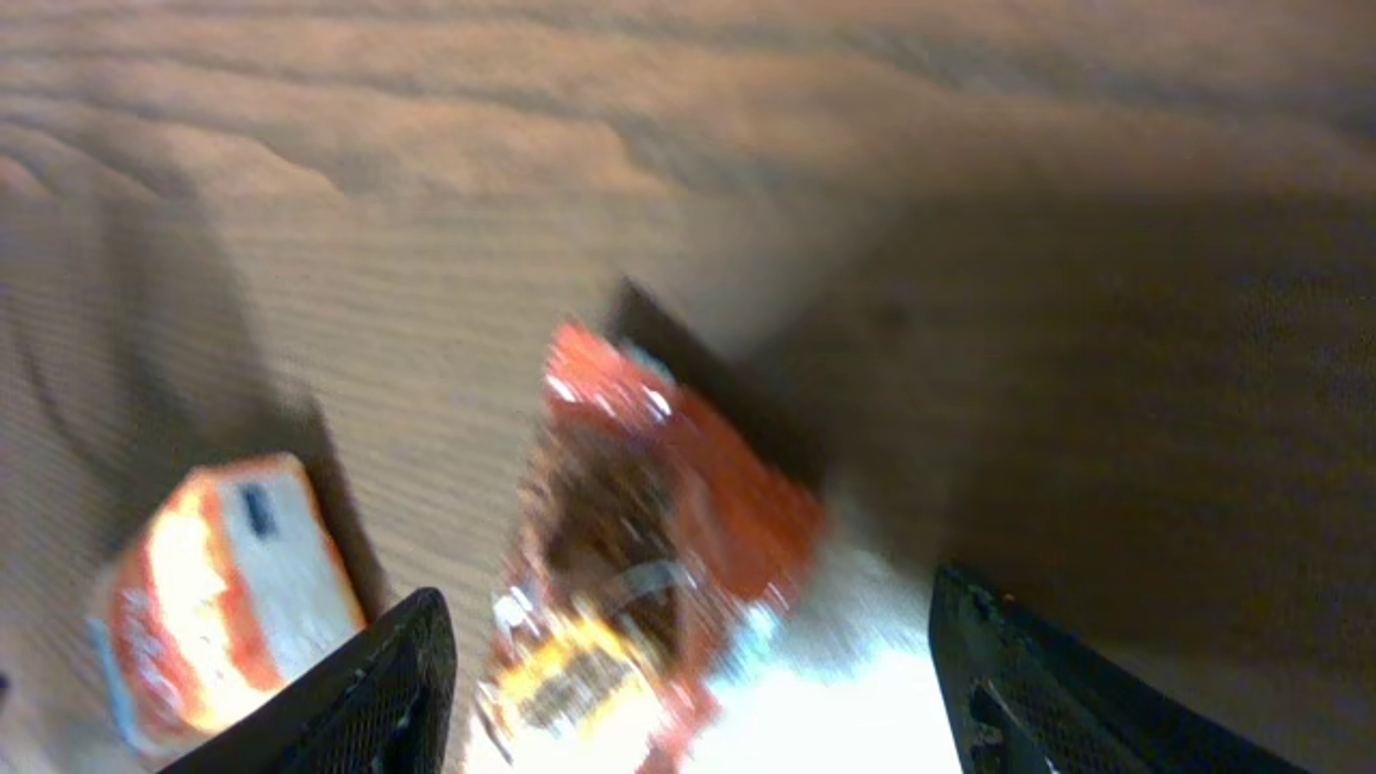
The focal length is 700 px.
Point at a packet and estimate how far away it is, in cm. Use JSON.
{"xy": [656, 562], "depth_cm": 10.3}
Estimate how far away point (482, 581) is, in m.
0.143
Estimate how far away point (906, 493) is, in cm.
9.8
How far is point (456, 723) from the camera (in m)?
0.151
